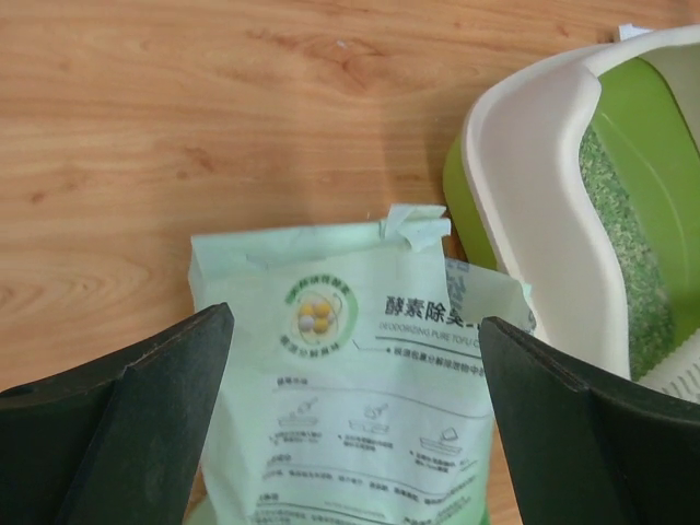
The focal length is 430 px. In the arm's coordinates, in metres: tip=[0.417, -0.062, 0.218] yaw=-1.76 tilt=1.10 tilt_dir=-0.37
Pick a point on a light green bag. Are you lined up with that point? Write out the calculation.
Light green bag: at (353, 418)
Going straight down, the gripper lands at: (302, 329)
Error right in the picture ≈ 0.037 m
Error up in the picture ≈ -0.051 m
Picture right, in the arm's axes = (cos(yaw), sin(yaw)) = (cos(-1.76), sin(-1.76)) = (-0.188, -0.982)
Picture up, in the arm's axes = (-sin(yaw), cos(yaw)) = (0.982, -0.188)
Move = error right × picture right + error up × picture up = 0.037 × (-0.188, -0.982) + (-0.051) × (0.982, -0.188) = (-0.057, -0.027) m
New position = tip + move = (0.417, -0.062) + (-0.057, -0.027) = (0.360, -0.089) m
Distance to move = √((-0.057)² + (-0.027)²) = 0.063 m
Lined up (within 0.02 m)? 0.063 ≥ 0.02, so no
